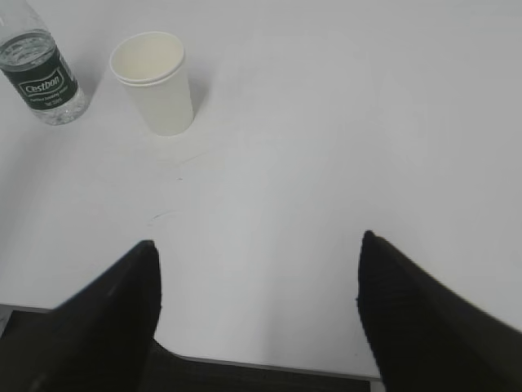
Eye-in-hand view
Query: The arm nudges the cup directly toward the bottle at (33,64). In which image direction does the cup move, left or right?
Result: Left.
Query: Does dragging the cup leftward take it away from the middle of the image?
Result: Yes.
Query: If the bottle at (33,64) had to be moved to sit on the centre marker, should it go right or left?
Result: Right.
